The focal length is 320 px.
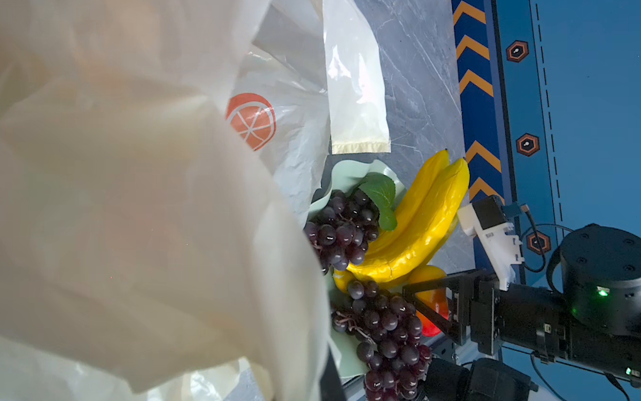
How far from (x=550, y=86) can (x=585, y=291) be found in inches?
21.95

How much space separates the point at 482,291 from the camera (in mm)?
342

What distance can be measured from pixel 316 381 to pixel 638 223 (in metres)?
0.773

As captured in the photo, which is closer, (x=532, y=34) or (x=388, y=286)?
(x=388, y=286)

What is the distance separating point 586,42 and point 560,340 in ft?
1.927

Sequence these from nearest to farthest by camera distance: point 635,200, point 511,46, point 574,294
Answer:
1. point 574,294
2. point 635,200
3. point 511,46

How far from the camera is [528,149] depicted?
71.1 cm

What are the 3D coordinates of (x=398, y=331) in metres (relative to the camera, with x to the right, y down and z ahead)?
(0.085, 0.134, 0.381)

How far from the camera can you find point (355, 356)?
15.41 inches

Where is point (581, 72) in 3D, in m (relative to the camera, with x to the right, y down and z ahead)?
(0.512, -0.237, 0.633)

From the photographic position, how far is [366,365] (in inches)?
15.38

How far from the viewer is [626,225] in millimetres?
616

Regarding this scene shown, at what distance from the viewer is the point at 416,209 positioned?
40.6 centimetres

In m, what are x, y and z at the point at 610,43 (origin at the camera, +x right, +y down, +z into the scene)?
(0.542, -0.278, 0.600)

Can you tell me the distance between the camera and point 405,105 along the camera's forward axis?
0.570m

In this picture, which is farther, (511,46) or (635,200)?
(511,46)

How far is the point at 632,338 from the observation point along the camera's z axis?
28.9 centimetres

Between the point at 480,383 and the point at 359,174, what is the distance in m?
0.323

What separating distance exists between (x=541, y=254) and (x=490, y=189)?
159 mm

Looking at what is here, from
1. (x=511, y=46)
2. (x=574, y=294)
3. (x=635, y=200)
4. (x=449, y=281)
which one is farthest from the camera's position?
(x=511, y=46)

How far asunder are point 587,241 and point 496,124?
1.753 ft

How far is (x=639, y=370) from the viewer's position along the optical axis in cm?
29.0
